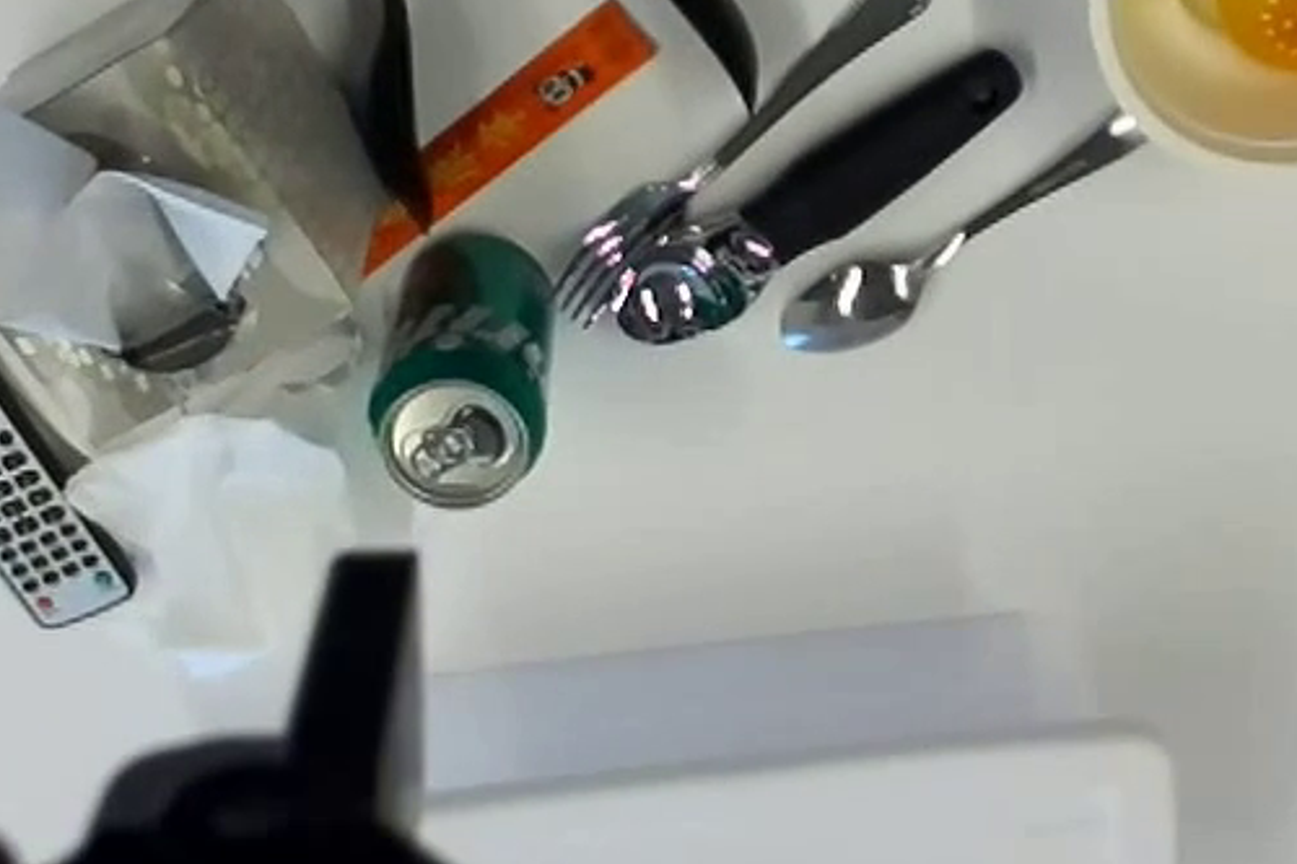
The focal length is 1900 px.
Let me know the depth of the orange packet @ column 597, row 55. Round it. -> 29 in.
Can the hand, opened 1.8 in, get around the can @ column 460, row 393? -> No.
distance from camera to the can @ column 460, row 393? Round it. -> 27 in.
